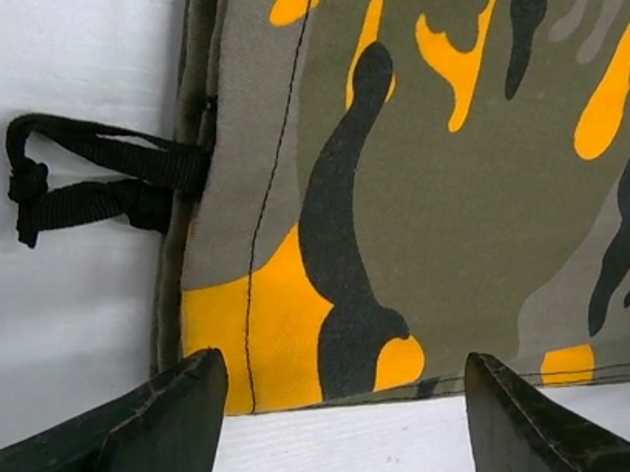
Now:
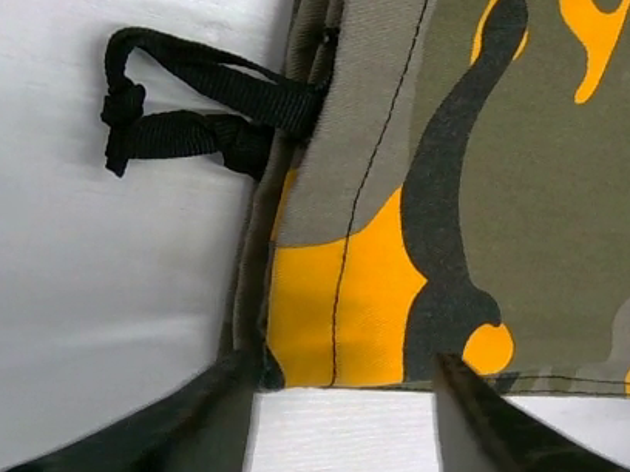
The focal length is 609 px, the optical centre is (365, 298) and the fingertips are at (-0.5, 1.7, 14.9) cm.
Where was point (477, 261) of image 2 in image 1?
[381, 282]
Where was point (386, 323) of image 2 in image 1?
[298, 348]
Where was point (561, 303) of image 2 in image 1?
[465, 310]
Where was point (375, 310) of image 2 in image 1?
[286, 338]
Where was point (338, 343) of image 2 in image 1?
[254, 372]
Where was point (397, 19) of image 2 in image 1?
[270, 80]
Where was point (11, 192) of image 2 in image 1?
out of view
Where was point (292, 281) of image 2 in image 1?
[202, 319]
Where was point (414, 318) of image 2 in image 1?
[324, 341]
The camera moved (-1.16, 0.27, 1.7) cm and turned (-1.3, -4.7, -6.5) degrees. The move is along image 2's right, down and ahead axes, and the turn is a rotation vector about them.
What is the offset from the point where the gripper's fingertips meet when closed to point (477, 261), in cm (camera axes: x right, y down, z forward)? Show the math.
Match in image 1: (381, 282)
Lens distortion: small
Corrected for the turn = (381, 282) rotated by (1.3, 4.7, 6.5) degrees = (434, 273)
Disparity in x = 434 - 477 = -43 px
Pixels from centre = 434 - 365 = 69 px
Depth = (focal length × move right - pixels from centre × move ahead) / disparity = (609 × (-1.16) - 69 × 1.7) / (-43) = (-706.44 - 117.3) / (-43) = -823.74 / (-43) = 19.2 cm
Right of the camera = (x - centre x) × depth / focal length = (477 - 365) × 19.2 / 609 = 3.5 cm
Down from the camera = (y - centre y) × depth / focal length = (261 - 298) × 19.2 / 609 = -1.2 cm
From the fingertips = (right, down, depth) - fingertips = (3.5, -1.2, 19.2) - (-0.5, 1.7, 14.9) = (4.0, -2.9, 4.3) cm
Is that point where the fingertips would close? no
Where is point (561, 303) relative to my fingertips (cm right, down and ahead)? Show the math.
Match in image 1: (465, 310)
Lens distortion: small
Corrected for the turn = (465, 310) rotated by (1.3, 4.7, 6.5) degrees = (516, 311)
Disparity in x = 516 - 561 = -45 px
Pixels from centre = 516 - 365 = 151 px
Depth = (focal length × move right - pixels from centre × move ahead) / disparity = (609 × (-1.16) - 151 × 1.7) / (-45) = (-706.44 - 256.7) / (-45) = -963.14 / (-45) = 21.4 cm
Right of the camera = (x - centre x) × depth / focal length = (561 - 365) × 21.4 / 609 = 6.9 cm
Down from the camera = (y - centre y) × depth / focal length = (303 - 298) × 21.4 / 609 = 0.2 cm
From the fingertips = (right, down, depth) - fingertips = (6.9, 0.2, 21.4) - (-0.5, 1.7, 14.9) = (7.4, -1.5, 6.5) cm
Is that point where the fingertips would close? no
